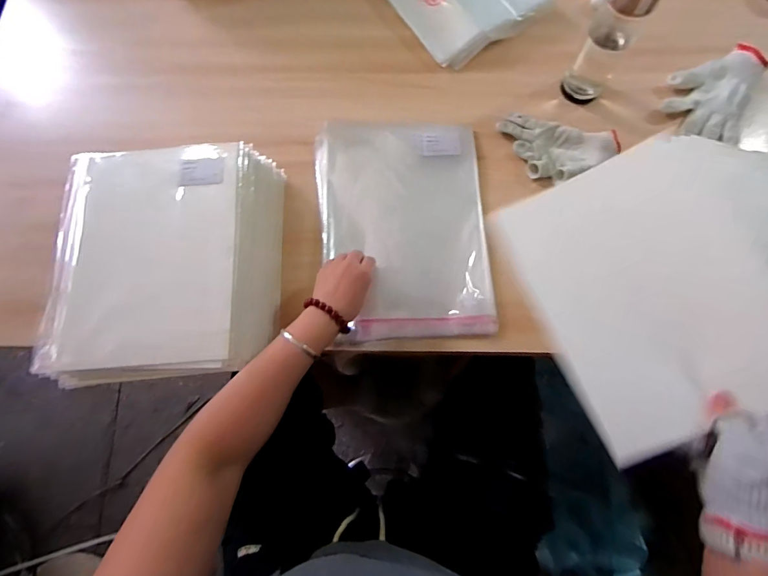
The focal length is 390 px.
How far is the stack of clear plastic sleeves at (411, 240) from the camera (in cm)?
60.0
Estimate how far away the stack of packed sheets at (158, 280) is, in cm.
54.3
